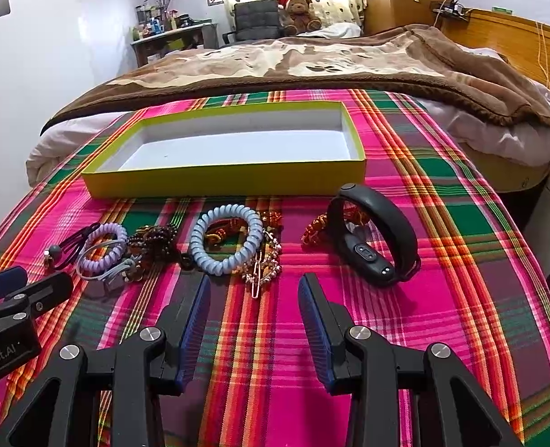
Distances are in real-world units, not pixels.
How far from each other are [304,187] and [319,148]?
86 millimetres

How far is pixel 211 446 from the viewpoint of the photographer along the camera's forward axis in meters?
0.095

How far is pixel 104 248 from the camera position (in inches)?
7.87

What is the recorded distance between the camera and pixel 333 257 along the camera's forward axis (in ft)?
0.593

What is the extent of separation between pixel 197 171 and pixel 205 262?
3.31 inches

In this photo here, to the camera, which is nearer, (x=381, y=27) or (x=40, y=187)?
(x=40, y=187)

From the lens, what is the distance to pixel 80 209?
243mm

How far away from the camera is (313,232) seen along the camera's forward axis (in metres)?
0.186

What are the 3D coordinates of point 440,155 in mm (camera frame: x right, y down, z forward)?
(188, -73, 264)

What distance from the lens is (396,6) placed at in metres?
1.354

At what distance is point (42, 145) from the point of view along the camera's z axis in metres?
0.593

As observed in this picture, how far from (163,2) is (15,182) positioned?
7.288ft

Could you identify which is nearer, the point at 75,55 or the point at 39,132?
the point at 39,132

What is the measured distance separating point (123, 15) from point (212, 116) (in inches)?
98.24

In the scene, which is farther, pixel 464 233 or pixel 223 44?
pixel 223 44

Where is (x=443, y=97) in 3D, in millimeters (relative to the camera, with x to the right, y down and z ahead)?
(402, -286, 512)

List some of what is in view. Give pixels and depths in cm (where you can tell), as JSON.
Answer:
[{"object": "black fitness band", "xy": [373, 237]}, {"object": "empty yellow-green box", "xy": [223, 181], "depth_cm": 22.6}, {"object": "light-blue coil bracelet", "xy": [227, 244]}, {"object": "gold hair clip", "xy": [261, 269], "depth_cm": 17.2}, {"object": "purple coil bracelet", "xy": [101, 253]}]

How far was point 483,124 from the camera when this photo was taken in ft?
1.672
